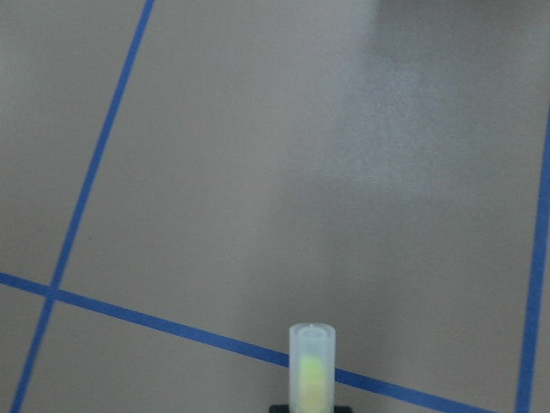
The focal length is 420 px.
Let me know the depth of pixel (170, 364). [millimeters] A rough figure will do. Tell me briefly. 349 millimetres or so.
please estimate depth for pixel (347, 252)
[millimeters] A rough figure will do. Tell me briefly. 346 millimetres.
Of pixel (480, 360) and pixel (46, 140), which sits deeper in the scene? Tell me briefly. Farther: pixel (46, 140)
Checking: how far is pixel (393, 129) from my camera right now, in millimeters? A rough figure will do. Tell me briefly. Maybe 362 millimetres.
